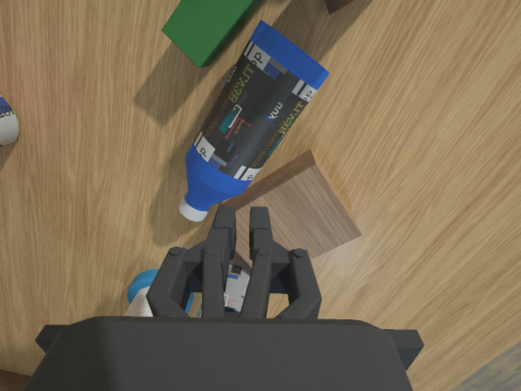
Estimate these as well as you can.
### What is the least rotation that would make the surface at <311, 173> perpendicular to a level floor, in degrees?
approx. 89°

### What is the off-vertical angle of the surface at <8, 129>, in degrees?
approx. 0°

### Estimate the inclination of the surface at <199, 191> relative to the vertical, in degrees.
approx. 58°

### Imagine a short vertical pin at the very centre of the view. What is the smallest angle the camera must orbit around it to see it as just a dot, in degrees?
approx. 29°

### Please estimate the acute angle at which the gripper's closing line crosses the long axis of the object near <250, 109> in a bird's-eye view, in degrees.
approx. 58°

